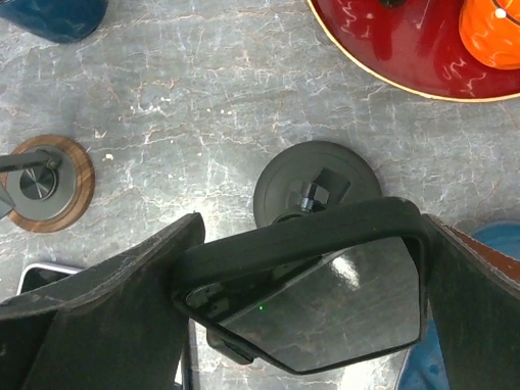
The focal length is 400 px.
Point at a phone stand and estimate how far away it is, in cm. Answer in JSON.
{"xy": [44, 189], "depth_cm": 36.6}
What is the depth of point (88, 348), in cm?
7.4
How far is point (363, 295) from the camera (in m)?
0.144
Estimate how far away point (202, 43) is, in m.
0.383
